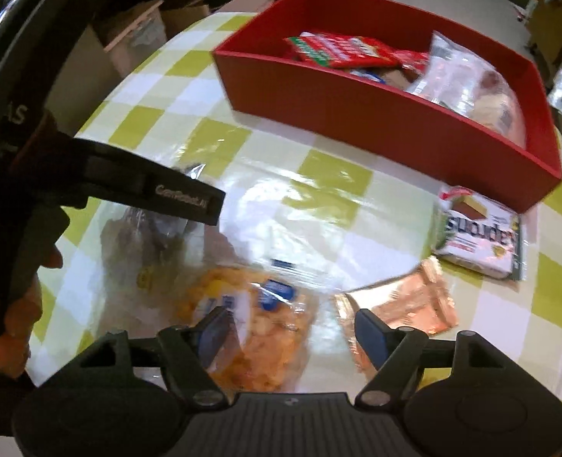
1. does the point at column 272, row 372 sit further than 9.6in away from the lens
nope
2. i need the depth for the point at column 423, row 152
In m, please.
0.189m
